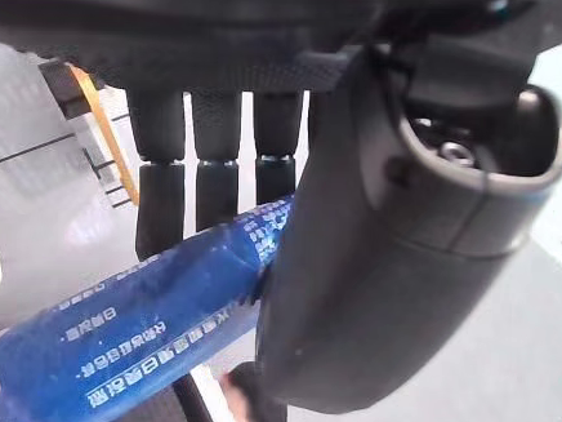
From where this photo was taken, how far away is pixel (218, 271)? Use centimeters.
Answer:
11 cm
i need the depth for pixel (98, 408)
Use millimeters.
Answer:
95 mm
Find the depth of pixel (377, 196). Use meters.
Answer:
0.05 m
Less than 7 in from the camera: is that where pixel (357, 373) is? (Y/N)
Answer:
Y
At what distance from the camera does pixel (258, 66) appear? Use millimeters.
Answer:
63 mm
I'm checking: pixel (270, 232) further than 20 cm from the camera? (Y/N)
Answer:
N
